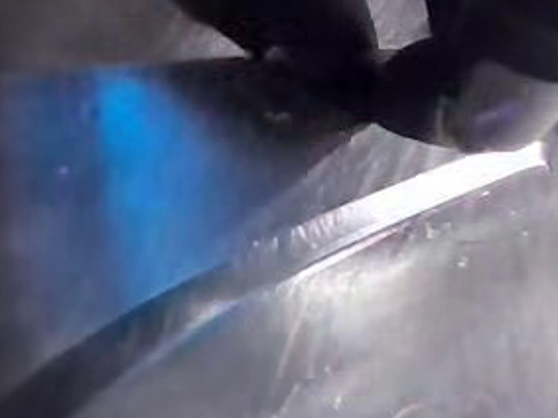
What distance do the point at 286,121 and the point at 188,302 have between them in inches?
1.38

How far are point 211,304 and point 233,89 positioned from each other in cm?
3.4

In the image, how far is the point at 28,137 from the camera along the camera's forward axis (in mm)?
76

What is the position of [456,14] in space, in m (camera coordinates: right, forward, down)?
(0.023, 0.086, -0.026)

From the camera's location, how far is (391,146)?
12.2cm

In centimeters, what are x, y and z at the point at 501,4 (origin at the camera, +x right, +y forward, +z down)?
(2.4, 7.3, -2.3)

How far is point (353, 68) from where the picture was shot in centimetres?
11.2

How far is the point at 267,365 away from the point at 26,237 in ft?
0.147

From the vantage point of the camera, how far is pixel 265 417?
100 millimetres

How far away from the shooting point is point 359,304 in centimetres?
11.7

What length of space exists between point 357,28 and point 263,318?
53 millimetres

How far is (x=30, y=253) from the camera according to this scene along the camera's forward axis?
0.076 meters

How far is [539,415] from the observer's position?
16.2 cm

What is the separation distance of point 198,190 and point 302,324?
0.031m

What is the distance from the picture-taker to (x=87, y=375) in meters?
0.079

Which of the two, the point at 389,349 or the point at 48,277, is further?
the point at 389,349

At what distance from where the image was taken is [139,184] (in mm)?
87

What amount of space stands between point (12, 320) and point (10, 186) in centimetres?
1.7

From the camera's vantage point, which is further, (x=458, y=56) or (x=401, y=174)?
(x=401, y=174)

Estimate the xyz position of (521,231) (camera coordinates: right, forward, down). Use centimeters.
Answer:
(5.8, 16.0, 0.6)
